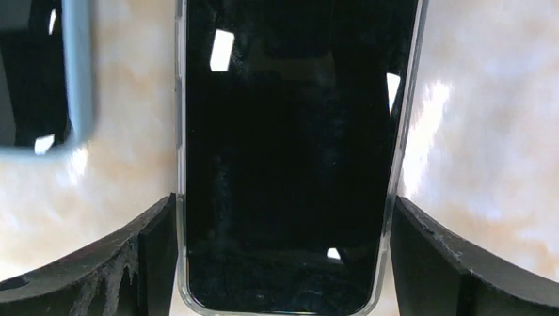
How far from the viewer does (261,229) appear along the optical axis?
0.14 meters

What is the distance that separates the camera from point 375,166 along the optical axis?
134 millimetres

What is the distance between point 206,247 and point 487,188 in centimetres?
10.4

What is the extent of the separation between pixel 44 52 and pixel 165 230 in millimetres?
68

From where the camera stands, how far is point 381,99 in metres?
0.13

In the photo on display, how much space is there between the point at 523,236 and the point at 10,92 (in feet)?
0.61

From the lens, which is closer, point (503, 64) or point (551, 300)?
point (551, 300)

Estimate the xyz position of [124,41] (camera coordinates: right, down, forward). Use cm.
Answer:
(-5.2, -3.9, 13.8)

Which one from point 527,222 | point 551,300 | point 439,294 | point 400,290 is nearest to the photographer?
point 551,300

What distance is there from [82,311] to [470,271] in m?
0.07

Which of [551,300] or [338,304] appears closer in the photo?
[551,300]

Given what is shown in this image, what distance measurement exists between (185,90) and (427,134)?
0.274ft

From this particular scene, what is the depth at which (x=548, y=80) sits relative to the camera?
0.13 meters

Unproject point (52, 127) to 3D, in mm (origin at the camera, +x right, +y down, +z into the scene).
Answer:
(-74, -10, 136)

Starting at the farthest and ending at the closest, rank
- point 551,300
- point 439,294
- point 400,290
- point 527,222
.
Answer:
1. point 527,222
2. point 400,290
3. point 439,294
4. point 551,300

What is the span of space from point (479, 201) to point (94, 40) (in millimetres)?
148

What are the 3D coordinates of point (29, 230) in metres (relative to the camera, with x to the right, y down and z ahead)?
(-0.098, 0.028, 0.163)

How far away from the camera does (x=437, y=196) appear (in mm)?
148

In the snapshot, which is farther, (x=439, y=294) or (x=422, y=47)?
(x=422, y=47)

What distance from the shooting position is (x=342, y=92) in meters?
0.13

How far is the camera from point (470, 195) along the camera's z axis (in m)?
0.15

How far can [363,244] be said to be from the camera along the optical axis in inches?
5.58

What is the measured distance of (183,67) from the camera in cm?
12.8
